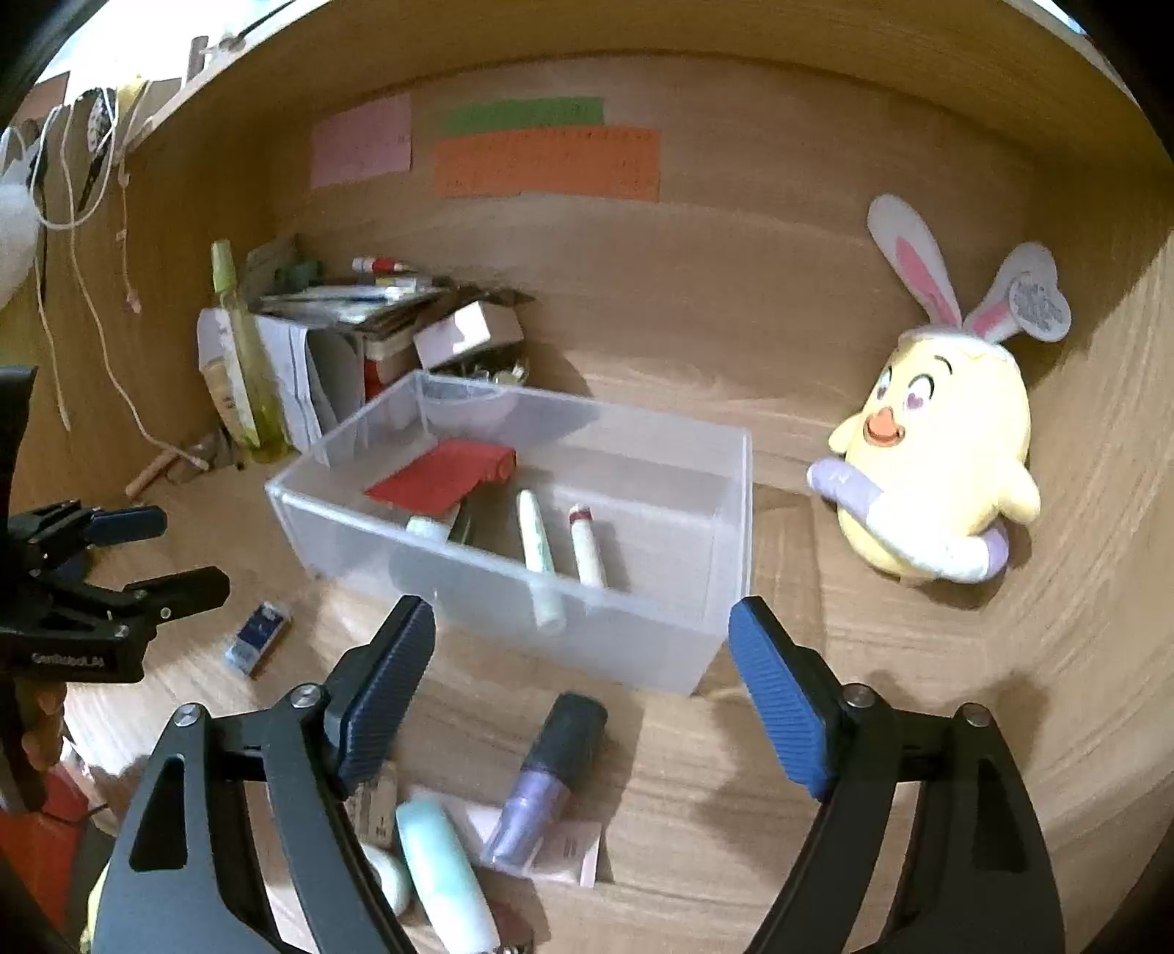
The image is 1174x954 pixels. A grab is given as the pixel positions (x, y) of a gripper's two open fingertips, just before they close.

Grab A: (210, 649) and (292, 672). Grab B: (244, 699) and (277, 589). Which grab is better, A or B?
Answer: A

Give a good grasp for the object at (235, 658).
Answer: [[236, 627], [285, 654]]

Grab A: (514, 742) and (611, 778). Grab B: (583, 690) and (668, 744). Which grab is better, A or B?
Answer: A

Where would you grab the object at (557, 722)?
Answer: [[500, 768], [599, 805]]

